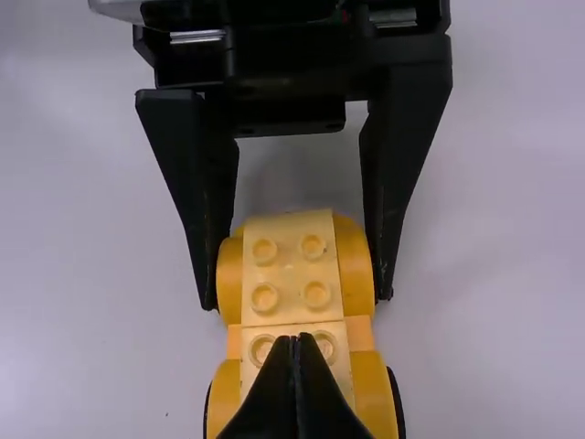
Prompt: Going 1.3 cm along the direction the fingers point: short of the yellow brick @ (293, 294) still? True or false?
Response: true

